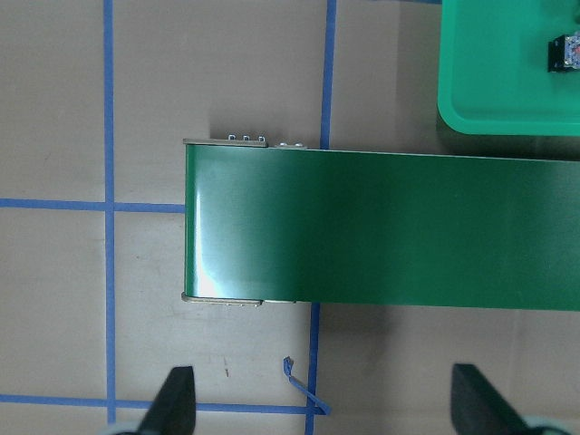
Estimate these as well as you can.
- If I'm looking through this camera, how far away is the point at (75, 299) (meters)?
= 0.487
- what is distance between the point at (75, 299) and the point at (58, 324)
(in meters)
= 0.038
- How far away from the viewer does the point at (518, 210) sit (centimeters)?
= 40.8
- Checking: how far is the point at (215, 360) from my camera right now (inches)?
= 19.6
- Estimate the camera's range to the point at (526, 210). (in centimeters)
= 40.8
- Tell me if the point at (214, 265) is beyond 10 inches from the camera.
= Yep.
